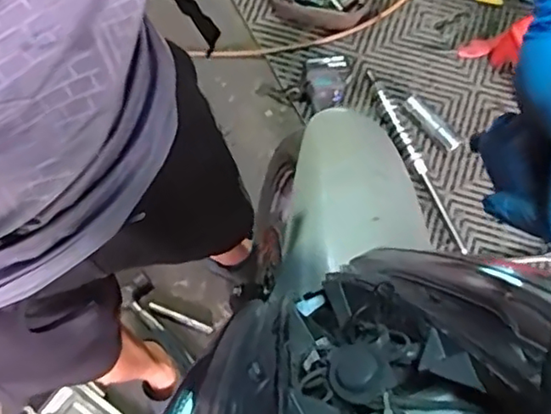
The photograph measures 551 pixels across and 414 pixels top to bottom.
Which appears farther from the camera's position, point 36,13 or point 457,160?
point 457,160

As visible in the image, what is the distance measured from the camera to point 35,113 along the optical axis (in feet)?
1.113

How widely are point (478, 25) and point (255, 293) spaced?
0.982 meters

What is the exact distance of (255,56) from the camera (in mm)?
1535

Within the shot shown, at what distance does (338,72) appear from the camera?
142.1 cm

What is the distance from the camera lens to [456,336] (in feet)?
1.300

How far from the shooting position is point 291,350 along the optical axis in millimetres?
437

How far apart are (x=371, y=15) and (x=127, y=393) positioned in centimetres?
104.9

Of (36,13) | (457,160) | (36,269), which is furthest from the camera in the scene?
(457,160)

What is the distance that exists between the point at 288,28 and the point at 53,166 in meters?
1.246

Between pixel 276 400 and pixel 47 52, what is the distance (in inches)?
9.91

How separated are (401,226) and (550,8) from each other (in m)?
0.328

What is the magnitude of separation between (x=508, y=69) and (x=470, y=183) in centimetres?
31.3

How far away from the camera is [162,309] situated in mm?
1296

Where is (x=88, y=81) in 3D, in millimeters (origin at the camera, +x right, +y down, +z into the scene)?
(-103, -69, 343)

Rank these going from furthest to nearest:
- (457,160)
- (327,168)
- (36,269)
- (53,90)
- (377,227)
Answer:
1. (457,160)
2. (327,168)
3. (377,227)
4. (36,269)
5. (53,90)

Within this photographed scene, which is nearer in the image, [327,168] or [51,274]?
[51,274]

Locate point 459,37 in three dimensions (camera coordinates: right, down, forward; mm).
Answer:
(458, -419, 1526)

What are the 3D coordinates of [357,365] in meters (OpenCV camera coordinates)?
(0.058, 0.112, 0.420)

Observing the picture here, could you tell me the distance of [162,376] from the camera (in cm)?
114.7

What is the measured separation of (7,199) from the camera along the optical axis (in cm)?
36.4

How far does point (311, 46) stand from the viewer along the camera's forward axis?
4.991 feet

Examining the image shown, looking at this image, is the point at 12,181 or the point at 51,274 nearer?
the point at 12,181
